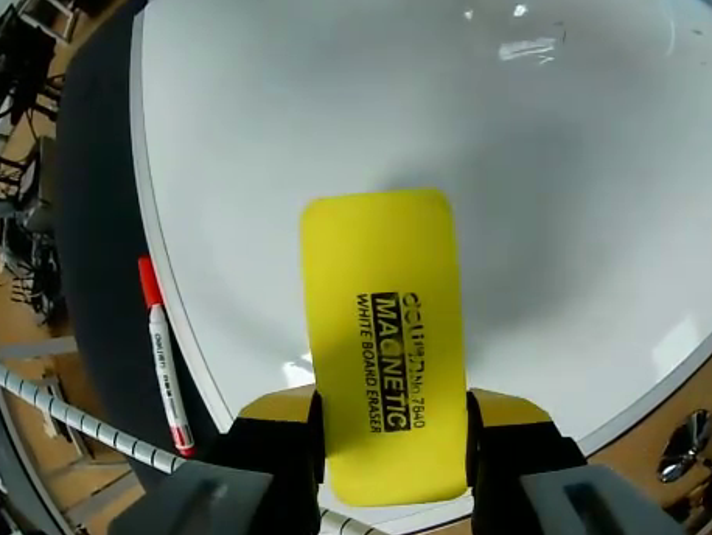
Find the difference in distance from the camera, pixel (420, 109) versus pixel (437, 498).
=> Approx. 8.7 cm.
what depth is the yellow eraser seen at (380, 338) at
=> Approx. 9.7 cm.
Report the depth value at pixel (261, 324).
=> Approx. 19.3 cm.
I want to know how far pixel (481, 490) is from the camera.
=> Approx. 6.6 cm.
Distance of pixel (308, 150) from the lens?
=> Approx. 19.0 cm.
